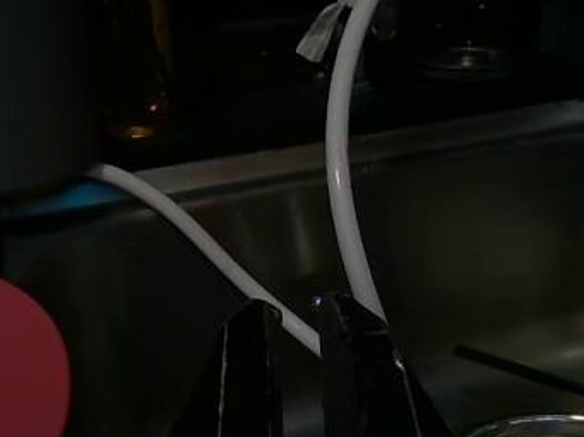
Checking the spot at pixel (293, 149) against the spot at pixel (77, 156), the farther from the camera turns out to be the spot at pixel (293, 149).
The vector from the spot at pixel (216, 269) to the spot at pixel (293, 149) has a length of 9.4 centimeters.
The estimated depth of the spot at pixel (206, 192) from the camera is 43.6 centimeters.
